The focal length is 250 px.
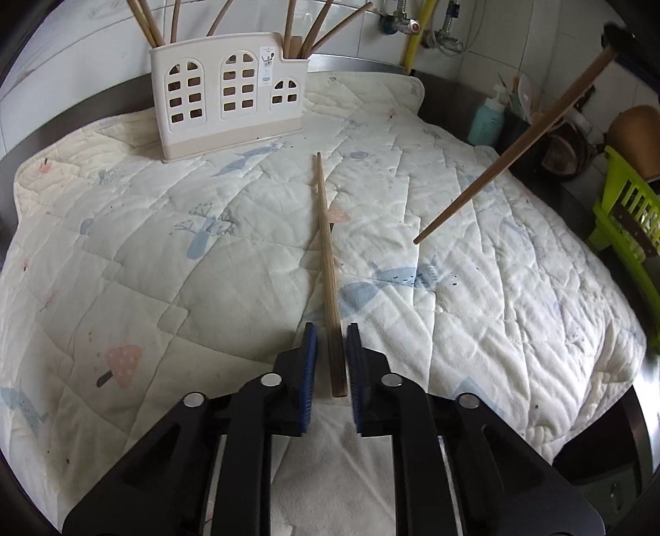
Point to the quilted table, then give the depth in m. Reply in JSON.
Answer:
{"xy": [124, 256], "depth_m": 0.140}

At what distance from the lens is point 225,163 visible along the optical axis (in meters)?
0.237

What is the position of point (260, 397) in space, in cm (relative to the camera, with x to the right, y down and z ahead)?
(-2.2, 4.0, 6.9)

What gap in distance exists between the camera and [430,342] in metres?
0.132

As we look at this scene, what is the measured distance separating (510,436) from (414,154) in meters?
0.332

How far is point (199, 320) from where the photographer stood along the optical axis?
122mm

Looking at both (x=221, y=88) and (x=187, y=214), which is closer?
(x=187, y=214)

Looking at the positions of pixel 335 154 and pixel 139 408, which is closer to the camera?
pixel 139 408

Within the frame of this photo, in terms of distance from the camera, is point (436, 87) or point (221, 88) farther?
point (436, 87)

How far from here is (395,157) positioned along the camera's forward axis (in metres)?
0.289

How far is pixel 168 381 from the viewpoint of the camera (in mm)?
97

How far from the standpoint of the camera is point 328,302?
137 mm

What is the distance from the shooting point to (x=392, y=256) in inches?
6.73

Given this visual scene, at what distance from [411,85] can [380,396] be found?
541 mm

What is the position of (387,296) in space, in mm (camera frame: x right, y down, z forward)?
(33, 18, 148)

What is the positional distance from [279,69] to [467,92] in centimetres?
50.7

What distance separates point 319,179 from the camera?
22.2 cm

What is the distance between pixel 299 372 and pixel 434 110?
2.105ft
